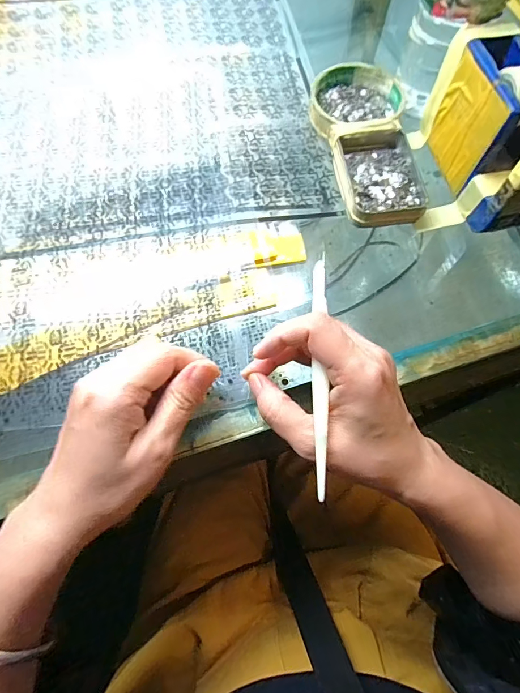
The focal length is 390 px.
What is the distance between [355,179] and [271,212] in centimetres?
8.0

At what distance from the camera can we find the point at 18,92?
1.202ft

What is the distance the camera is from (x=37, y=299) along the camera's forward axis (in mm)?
282

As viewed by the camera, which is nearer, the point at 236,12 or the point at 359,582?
the point at 359,582

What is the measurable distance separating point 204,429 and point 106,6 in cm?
46.6

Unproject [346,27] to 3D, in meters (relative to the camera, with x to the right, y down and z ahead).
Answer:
(0.157, -0.575, 0.695)

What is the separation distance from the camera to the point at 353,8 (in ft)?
2.220

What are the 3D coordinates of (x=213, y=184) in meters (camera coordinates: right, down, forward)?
(-0.039, -0.135, 0.321)

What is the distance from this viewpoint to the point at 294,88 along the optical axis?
14.95 inches

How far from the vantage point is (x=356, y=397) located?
20.5 cm

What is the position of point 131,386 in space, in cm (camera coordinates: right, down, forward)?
(-6.6, 2.1, 20.0)

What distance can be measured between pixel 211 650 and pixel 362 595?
0.494 ft

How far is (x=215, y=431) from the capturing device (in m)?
0.261

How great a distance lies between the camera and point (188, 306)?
28.2 centimetres

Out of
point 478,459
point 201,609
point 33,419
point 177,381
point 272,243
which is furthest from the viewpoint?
point 478,459

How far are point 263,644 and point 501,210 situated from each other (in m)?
0.403

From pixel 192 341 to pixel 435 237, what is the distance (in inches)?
15.19

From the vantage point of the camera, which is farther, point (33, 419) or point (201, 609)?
point (201, 609)

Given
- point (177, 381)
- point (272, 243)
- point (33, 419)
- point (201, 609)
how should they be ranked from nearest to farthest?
point (177, 381) → point (33, 419) → point (272, 243) → point (201, 609)

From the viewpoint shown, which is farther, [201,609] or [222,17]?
[222,17]

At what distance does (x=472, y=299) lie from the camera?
49.2 centimetres

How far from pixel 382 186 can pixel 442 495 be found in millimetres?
242

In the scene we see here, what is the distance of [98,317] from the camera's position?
0.910 feet
